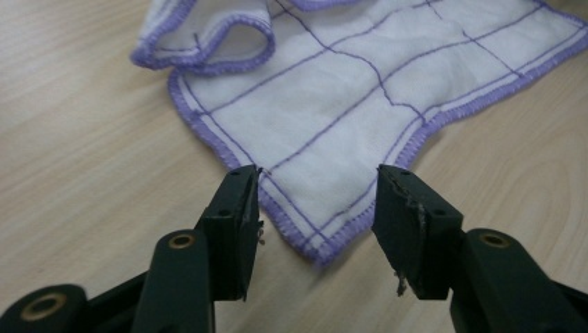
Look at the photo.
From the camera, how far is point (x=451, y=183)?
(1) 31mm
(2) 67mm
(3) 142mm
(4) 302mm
3
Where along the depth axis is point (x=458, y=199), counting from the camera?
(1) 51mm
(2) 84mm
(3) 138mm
3
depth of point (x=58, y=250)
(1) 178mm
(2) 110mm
2
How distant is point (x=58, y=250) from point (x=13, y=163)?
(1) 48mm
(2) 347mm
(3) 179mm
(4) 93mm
1
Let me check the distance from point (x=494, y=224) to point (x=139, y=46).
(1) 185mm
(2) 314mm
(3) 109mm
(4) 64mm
1
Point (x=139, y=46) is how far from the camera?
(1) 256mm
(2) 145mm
2
